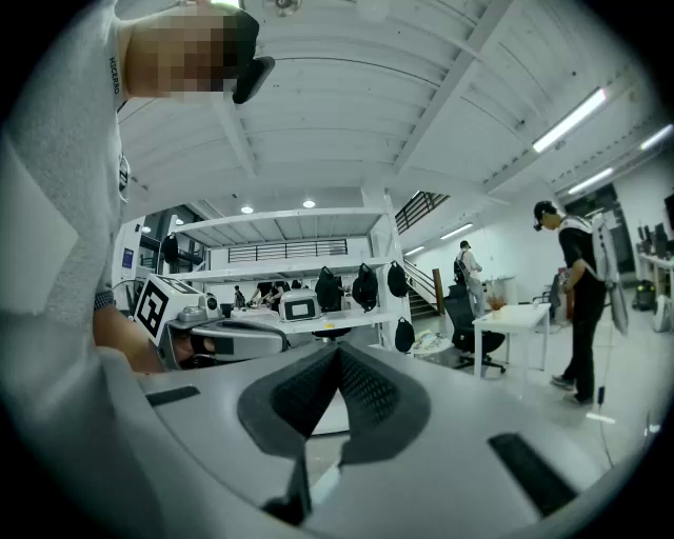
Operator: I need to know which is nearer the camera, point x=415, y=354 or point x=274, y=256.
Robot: point x=415, y=354
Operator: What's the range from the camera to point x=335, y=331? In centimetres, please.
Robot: 207 cm
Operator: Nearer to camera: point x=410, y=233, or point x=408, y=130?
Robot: point x=408, y=130
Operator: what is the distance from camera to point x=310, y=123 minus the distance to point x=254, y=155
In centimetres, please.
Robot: -26 cm
